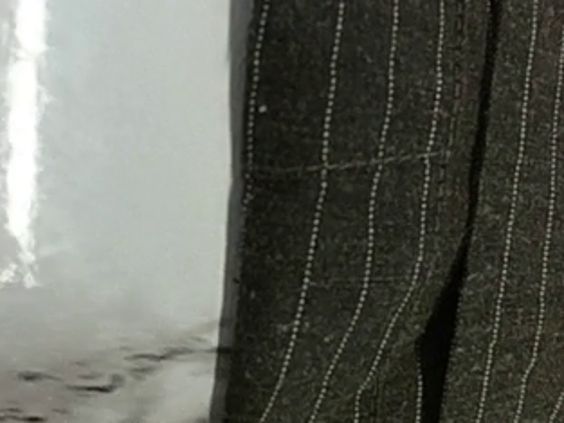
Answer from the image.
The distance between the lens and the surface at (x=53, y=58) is 8 cm.
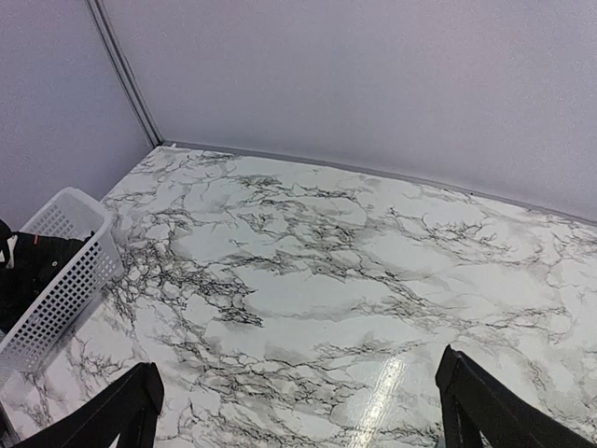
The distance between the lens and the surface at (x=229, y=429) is 30 cm.
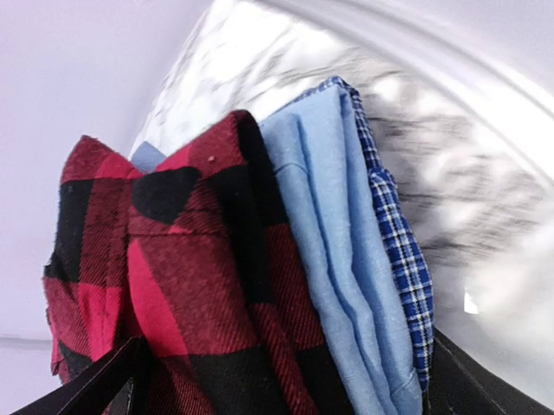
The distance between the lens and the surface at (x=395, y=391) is 7 cm.
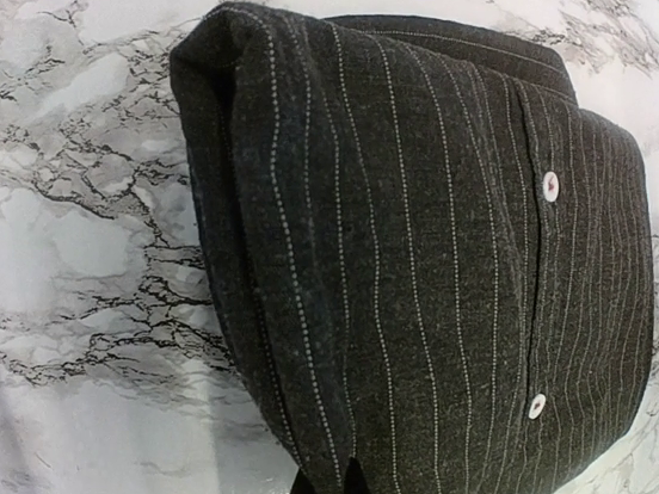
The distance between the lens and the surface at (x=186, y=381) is 15 cm.
